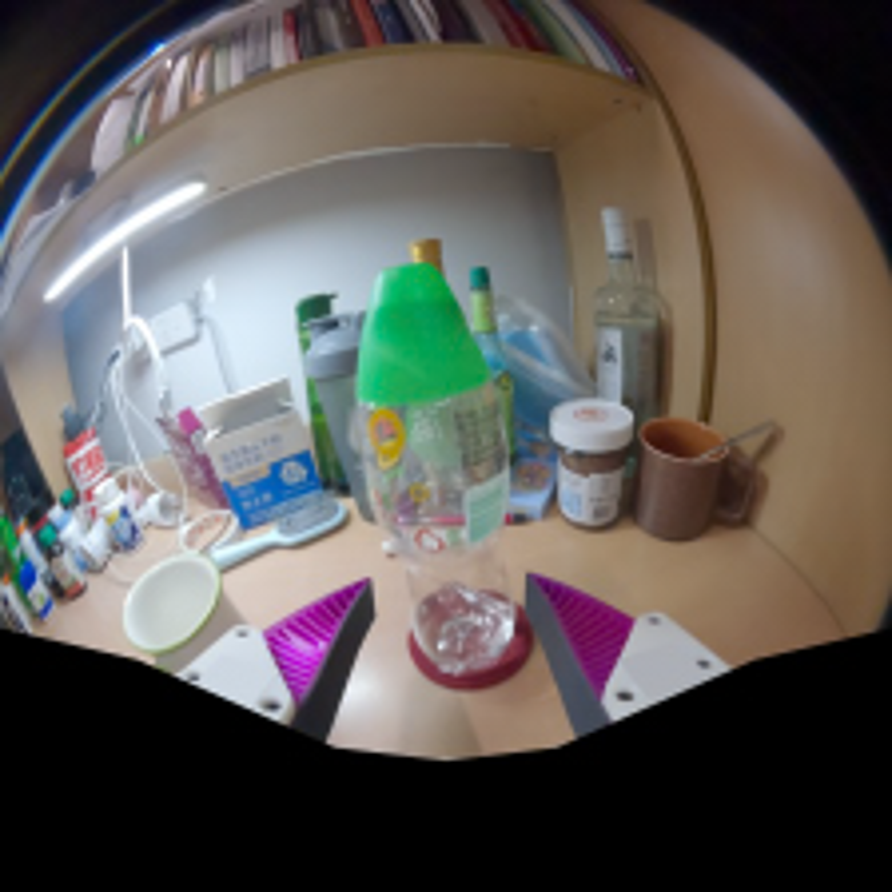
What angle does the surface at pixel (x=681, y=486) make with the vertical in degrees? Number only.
4
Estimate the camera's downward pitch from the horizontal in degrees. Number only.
25
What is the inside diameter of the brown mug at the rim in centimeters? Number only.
9.5
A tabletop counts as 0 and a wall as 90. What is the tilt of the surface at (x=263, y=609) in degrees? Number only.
0
